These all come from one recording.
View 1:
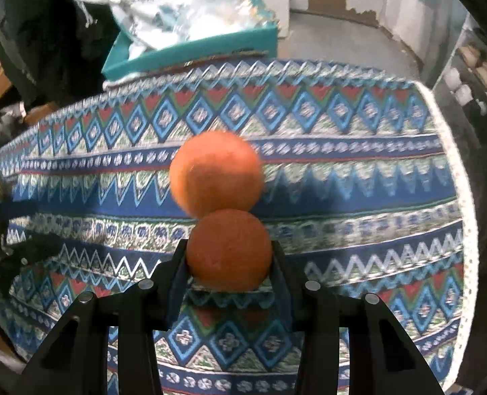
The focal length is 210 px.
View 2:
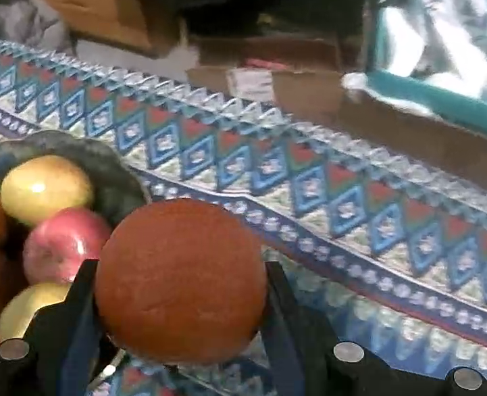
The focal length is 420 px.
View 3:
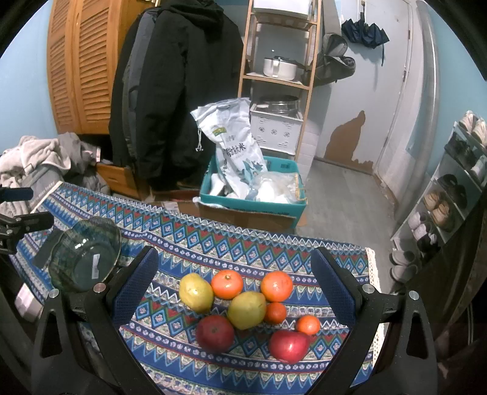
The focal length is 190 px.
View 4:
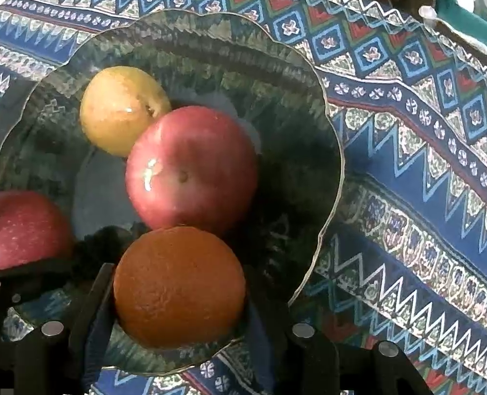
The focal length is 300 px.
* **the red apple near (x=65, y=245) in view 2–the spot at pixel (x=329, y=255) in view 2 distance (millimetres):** 188
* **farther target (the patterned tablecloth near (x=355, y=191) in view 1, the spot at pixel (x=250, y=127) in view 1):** spot at pixel (x=250, y=127) in view 1
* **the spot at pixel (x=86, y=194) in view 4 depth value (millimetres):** 207
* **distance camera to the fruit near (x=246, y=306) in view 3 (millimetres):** 283
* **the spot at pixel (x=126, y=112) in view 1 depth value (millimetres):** 196
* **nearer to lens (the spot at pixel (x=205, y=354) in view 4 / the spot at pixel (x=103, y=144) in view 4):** spot at pixel (x=205, y=354) in view 4
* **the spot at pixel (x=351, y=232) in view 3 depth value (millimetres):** 960
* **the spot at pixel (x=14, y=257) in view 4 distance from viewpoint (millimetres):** 112
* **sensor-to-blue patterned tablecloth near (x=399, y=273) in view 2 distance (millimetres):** 303
